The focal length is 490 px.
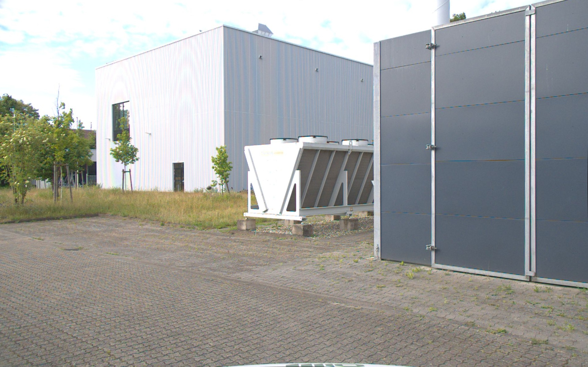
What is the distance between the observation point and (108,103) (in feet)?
193

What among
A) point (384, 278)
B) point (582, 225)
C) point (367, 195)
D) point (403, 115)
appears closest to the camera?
point (582, 225)

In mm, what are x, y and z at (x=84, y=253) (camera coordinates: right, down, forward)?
(-5186, 1689, 11983)

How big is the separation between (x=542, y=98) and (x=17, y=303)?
7.64 meters

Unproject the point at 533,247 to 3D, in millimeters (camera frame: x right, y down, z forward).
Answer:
(3281, 890, 6918)

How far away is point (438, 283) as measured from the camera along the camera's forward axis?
707 cm

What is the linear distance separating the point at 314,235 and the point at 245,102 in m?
33.7

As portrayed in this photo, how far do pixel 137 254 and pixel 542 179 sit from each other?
8.70 m

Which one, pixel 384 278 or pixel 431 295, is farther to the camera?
pixel 384 278

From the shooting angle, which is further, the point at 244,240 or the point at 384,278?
the point at 244,240

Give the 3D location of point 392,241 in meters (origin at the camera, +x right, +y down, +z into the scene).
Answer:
(1.64, 1.01, 8.67)

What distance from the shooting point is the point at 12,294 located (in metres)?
7.24

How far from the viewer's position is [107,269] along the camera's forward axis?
9.50 m

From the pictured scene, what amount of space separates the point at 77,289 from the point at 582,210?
7360mm

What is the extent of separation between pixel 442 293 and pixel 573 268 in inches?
70.6

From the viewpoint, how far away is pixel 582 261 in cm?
650

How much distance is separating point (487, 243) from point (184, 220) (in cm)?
1291

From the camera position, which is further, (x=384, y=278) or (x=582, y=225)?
(x=384, y=278)

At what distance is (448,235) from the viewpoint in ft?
25.6

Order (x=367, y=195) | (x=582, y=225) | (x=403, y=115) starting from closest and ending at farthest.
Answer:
(x=582, y=225), (x=403, y=115), (x=367, y=195)

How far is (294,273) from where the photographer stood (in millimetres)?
8324

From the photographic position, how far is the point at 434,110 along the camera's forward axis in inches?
312

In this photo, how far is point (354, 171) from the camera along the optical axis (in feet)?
50.1
